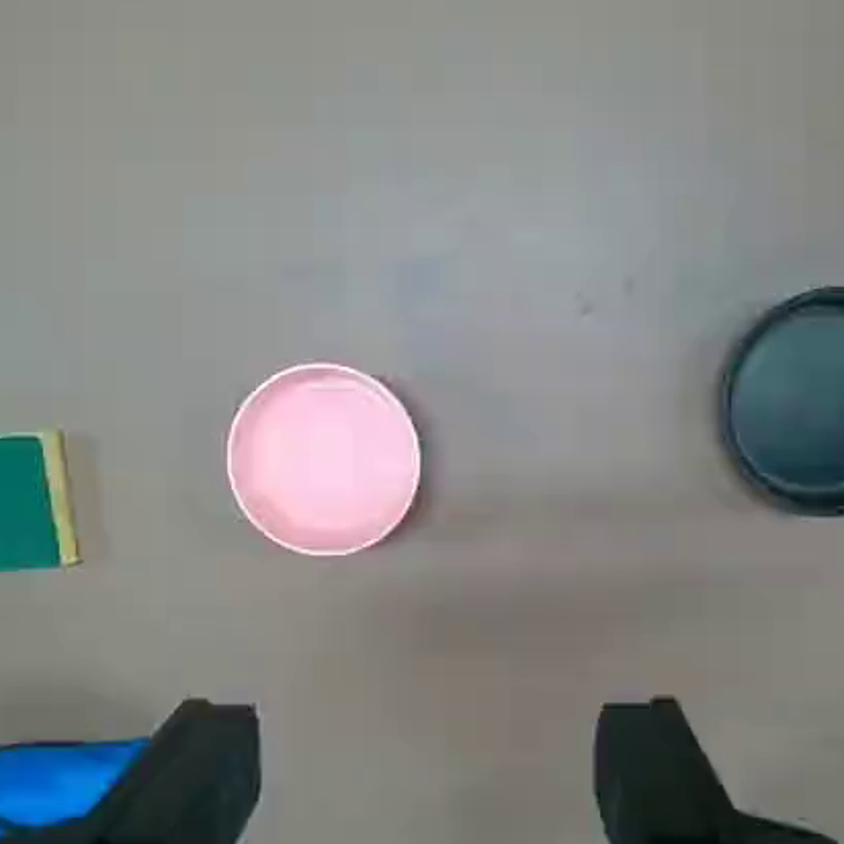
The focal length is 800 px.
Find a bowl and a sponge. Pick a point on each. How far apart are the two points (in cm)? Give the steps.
Bowl: pixel (322, 457), depth: about 58.6 cm
Sponge: pixel (15, 500), depth: about 58.5 cm
Gap across the image: about 23.2 cm
Depth gap = 58.6 - 58.5 = 0.1 cm
Total distance = sqrt(gap across the image^2 + depth gap^2) = sqrt(23.2^2 + 0.1^2) = 23.2 cm
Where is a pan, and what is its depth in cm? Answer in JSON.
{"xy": [834, 400], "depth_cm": 58.9}
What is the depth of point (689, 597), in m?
0.615
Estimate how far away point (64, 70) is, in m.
0.563
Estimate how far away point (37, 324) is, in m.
0.590
